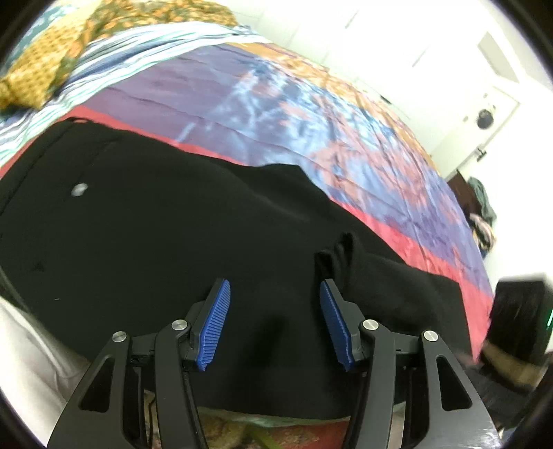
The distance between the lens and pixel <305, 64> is 911 mm.
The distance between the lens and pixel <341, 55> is 1548 mm.
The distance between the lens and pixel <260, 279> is 151 mm.
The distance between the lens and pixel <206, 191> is 165 mm.
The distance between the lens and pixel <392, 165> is 502 mm.
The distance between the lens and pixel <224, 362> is 106 mm.
